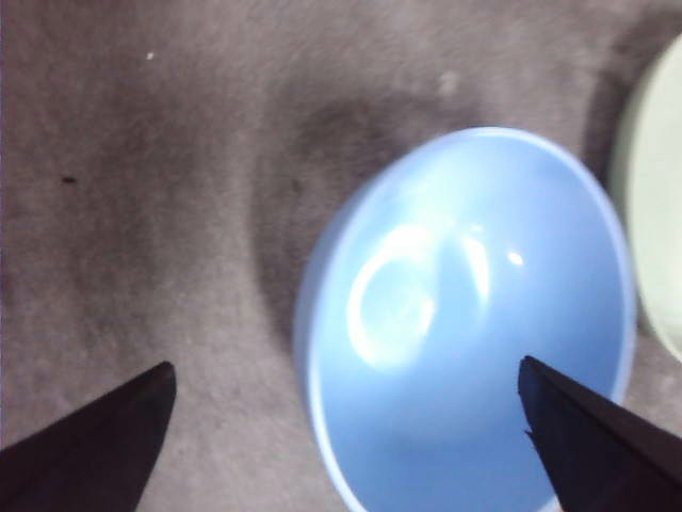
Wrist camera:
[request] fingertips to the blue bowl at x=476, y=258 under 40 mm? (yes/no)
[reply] No.
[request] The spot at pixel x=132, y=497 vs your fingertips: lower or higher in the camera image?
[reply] Lower.
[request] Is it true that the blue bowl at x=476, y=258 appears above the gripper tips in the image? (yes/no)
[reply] Yes.
